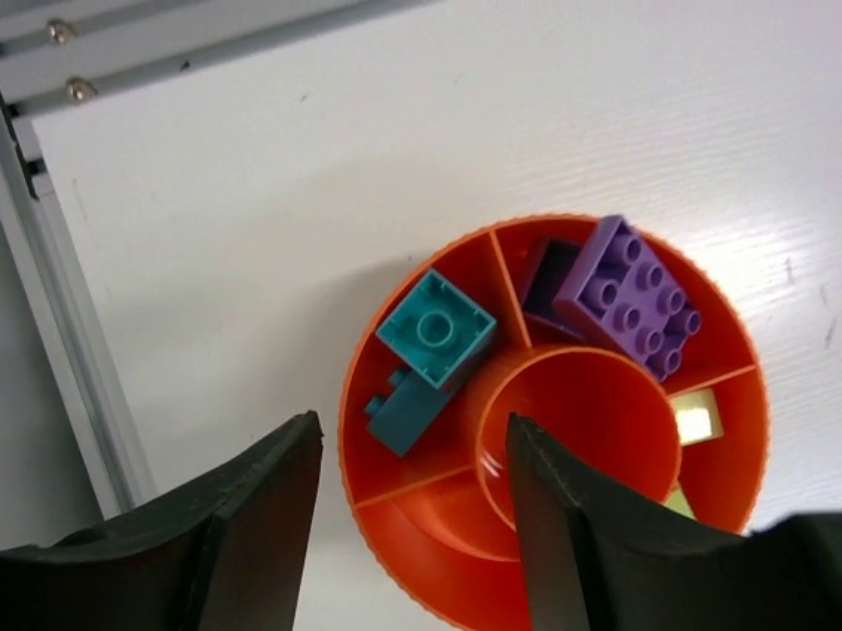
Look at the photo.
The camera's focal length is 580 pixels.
Does the TCP fall short of the orange bowl at (434, 515) after 0.02 m along its heading?
Yes
In the left-right direction, how far is the purple brick at (618, 297) from the fingers?
That's 0.064 m right.
distance left right from fingers to the orange bowl at (434, 515)?
0.005 m right or so.
Along the approach direction, how far must the gripper still advance to reach the purple brick at (618, 297)?
Approx. 0.050 m.
